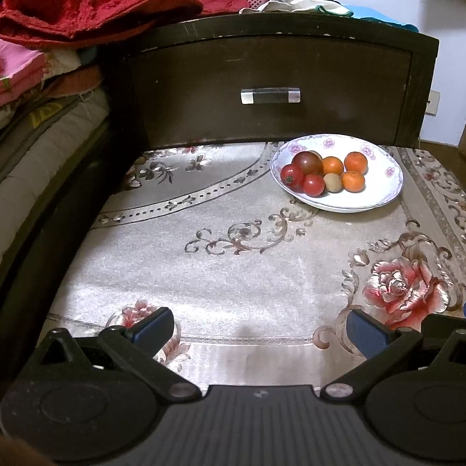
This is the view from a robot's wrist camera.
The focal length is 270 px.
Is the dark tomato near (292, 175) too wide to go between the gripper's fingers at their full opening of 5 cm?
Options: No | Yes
No
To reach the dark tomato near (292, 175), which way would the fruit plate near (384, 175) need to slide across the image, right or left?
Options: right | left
left
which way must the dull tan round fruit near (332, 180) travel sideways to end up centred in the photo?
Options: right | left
left
